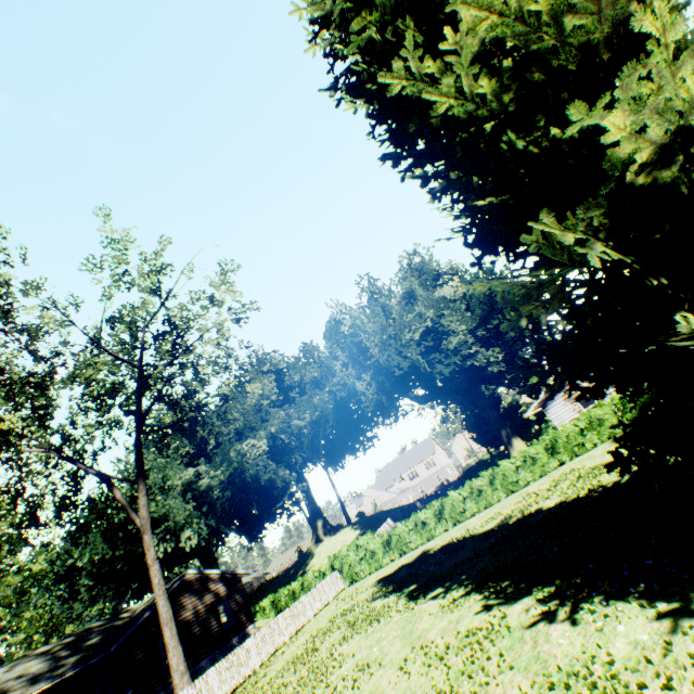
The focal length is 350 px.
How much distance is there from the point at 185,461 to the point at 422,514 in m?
28.1

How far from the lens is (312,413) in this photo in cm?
4616

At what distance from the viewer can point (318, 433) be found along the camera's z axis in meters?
52.3

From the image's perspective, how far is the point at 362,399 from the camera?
33.5 m

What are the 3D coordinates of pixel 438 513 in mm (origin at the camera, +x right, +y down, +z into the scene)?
(6325, 11490, 23953)

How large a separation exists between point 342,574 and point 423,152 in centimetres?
2787

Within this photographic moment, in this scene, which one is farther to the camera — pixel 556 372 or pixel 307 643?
pixel 307 643

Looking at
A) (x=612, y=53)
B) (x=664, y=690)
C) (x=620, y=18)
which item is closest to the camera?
(x=664, y=690)

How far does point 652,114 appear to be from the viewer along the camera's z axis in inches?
202

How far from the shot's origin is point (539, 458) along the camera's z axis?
2178 centimetres

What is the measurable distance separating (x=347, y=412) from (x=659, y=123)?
44.4 m

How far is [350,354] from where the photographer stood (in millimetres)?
38062

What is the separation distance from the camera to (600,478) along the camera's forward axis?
13.9m

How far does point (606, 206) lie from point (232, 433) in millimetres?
46603

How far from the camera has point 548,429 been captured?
4638 cm

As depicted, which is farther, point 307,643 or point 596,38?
point 307,643

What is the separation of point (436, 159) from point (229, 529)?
126 ft

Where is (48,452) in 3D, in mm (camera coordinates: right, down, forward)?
(-18039, 6384, 20953)

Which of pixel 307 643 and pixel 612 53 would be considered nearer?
pixel 612 53

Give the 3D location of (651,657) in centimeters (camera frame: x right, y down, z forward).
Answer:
(398, 407, 454)

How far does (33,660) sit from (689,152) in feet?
115

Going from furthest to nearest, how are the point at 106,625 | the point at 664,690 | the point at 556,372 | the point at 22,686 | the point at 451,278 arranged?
the point at 451,278, the point at 106,625, the point at 22,686, the point at 556,372, the point at 664,690

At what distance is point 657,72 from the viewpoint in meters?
4.70
